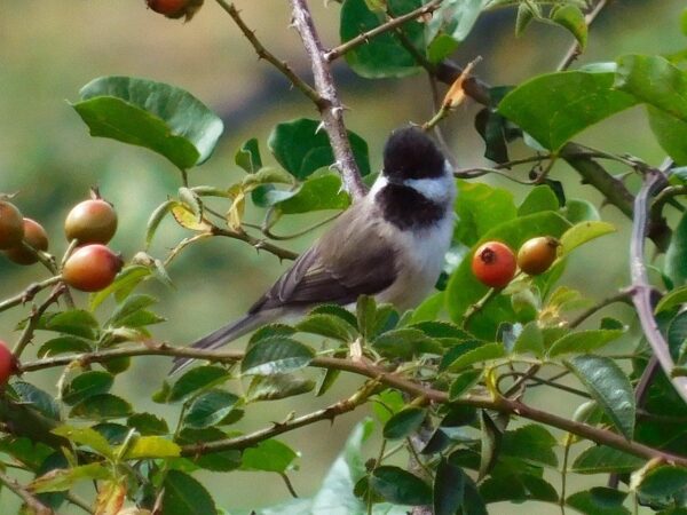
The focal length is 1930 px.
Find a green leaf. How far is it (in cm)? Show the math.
Location: (150, 118)
Edge pixels: (79, 94), (216, 140)
Apparent size = √((216 - 79)² + (140 - 94)²) = 145 px
Physical size ≈ 4.0 cm
Depth = focal length × physical size / apparent size = 1930 × 4.0 / 145 = 53.2 cm
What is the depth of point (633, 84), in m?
0.50
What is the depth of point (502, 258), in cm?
48.8
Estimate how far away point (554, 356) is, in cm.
44.8
